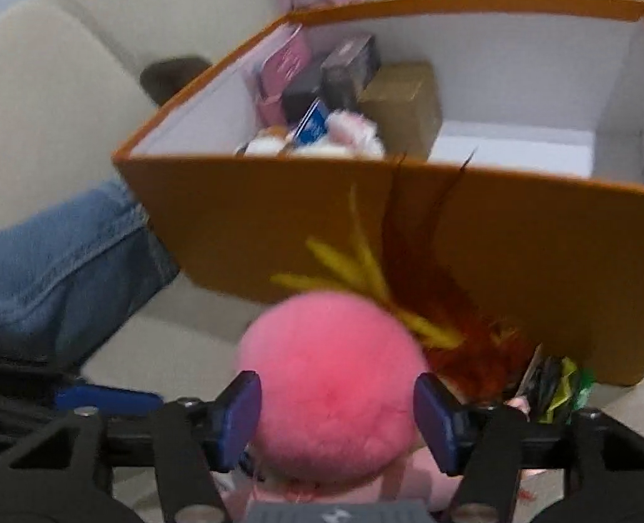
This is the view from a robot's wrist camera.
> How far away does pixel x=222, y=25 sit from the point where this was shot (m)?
It's roughly 0.522 m from the lens.
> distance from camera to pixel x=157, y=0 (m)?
I'd estimate 0.473 m.
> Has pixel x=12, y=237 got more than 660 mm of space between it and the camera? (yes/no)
no
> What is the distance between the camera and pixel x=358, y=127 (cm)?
I'd say 28.0 cm.
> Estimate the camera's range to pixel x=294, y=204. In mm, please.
It's roughly 200 mm from the lens.
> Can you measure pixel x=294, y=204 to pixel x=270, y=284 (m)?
About 0.083 m apart.
